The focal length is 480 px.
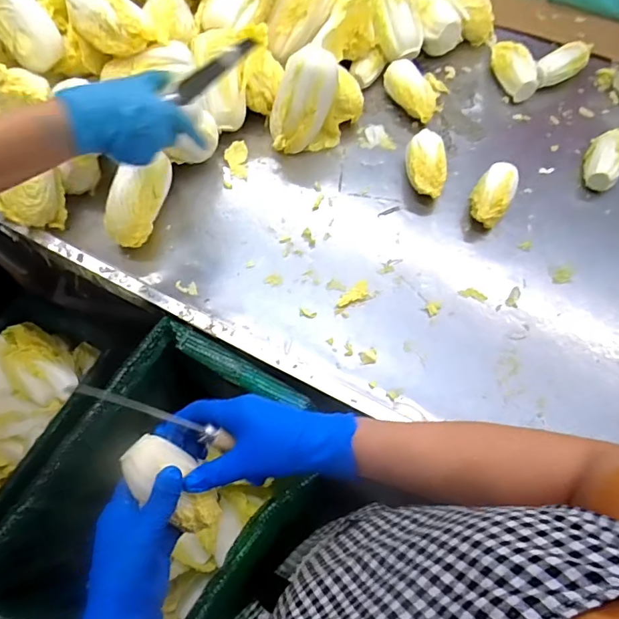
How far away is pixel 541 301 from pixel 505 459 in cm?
37.3

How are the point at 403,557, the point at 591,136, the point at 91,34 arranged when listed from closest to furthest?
the point at 403,557 → the point at 91,34 → the point at 591,136

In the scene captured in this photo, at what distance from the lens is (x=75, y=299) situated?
3.712 ft

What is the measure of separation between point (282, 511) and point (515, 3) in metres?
0.997

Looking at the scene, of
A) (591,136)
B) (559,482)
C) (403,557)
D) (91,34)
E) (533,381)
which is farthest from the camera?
(591,136)

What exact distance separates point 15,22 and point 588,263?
82.3cm

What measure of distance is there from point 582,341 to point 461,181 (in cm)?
30.3

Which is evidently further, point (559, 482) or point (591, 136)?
point (591, 136)

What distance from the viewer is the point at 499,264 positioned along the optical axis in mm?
696

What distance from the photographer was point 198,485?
1.220 feet

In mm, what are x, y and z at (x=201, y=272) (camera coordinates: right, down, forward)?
(-151, -49, 667)

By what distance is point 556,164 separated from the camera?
2.629 ft

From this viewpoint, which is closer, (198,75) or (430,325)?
(198,75)

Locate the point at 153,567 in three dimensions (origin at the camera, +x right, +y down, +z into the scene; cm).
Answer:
(-12.3, 20.3, 35.0)

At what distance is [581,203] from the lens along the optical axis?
0.770m

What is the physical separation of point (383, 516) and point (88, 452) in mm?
360

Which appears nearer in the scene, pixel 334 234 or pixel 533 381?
pixel 533 381

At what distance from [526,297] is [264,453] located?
0.466 metres

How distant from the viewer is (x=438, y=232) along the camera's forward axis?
72.9 cm

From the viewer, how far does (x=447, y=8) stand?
0.849m

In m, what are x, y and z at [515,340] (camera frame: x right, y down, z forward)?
(0.268, 0.043, 0.637)

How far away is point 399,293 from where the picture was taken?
66.8 cm

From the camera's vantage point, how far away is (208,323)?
59.5 centimetres
